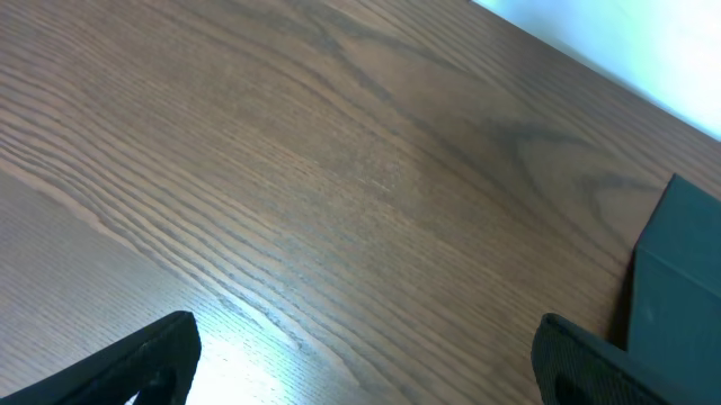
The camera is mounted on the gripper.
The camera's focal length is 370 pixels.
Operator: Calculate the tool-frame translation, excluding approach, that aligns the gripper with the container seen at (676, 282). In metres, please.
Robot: 0.274 right and 0.130 down
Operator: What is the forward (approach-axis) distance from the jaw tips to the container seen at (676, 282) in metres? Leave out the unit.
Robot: 0.184
